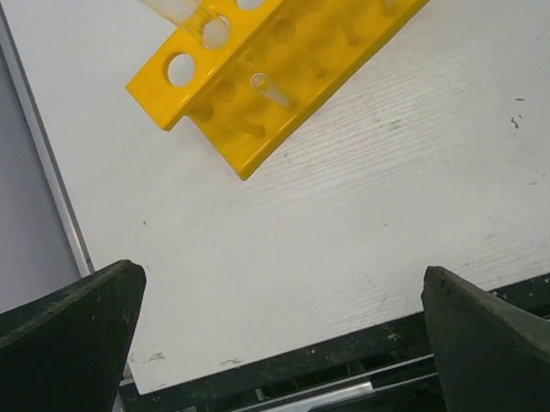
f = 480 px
How far would I have to move to get from the surface at x=350, y=129 to the surface at x=57, y=153 in a straight line? Measure in centimeters. Say it as you would aloud.
twenty-seven centimetres
Estimate the real-world distance between the surface at x=457, y=404 and the surface at x=282, y=29. Measure in centimeters. Say it as you would aloud.
thirty-one centimetres
Give an estimate of the distance between the surface at x=136, y=154 and the surface at x=141, y=398. Measure in centimeters. Say it as you would aloud.
twenty-two centimetres
Along the viewing direction, how far away is the surface at x=136, y=154? Measure in centimeters. Say it as you would aloud.
forty-two centimetres
What's the distance to the surface at x=141, y=398 from the camera position? Measure in centimeters. Say it as you would aloud.
forty-three centimetres
How far away from the viewer does the surface at x=507, y=29 sit? Measure in centimeters. Say it as you would aloud.
thirty-three centimetres
What's the z-distance of the surface at x=350, y=129 from the camera? Measure in centimeters. Say it as you would aloud.
thirty-six centimetres
